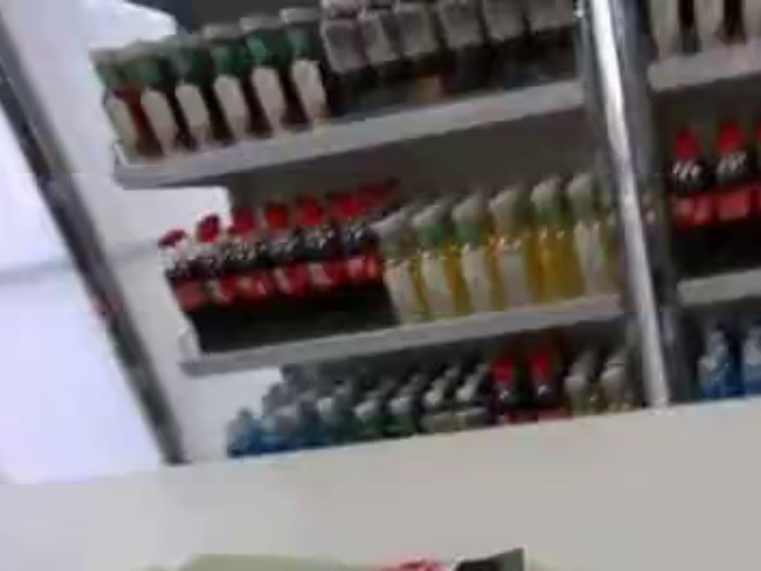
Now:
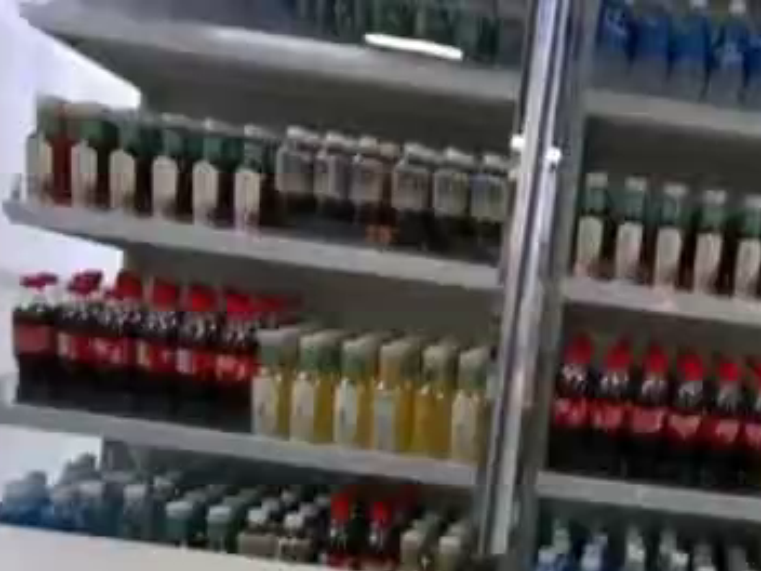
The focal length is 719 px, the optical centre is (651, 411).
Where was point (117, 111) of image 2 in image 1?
[161, 42]
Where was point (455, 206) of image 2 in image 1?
[511, 24]
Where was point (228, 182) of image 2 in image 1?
[288, 81]
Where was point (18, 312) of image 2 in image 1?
[168, 274]
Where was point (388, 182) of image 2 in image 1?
[437, 23]
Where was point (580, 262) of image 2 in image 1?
[660, 42]
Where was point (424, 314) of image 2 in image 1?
[521, 154]
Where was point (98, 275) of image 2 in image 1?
[215, 218]
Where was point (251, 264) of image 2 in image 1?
[342, 159]
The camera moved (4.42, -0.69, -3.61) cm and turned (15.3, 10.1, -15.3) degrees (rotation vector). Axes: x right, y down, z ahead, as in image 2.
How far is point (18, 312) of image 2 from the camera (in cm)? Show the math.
In image 1: (168, 274)
Lens distortion: too large to triangulate
Estimated depth ≈ 127.9 cm
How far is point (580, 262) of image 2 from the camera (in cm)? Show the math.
In image 1: (660, 42)
Lens distortion: small
Corrected for the turn = (660, 42) rotated by (-15.3, -10.1, 15.3) degrees = (603, 255)
Disparity in x = 603 - 580 = 23 px
Pixels from centre = 603 - 651 = -48 px
Depth = (focal length · move right - pixels from centre · move ahead) / disparity = (719 · 4.42 - (-48) · (-3.61)) / 23 = (3177.98 - 173.28) / 23 = 3004.7 / 23 = 130.6 cm
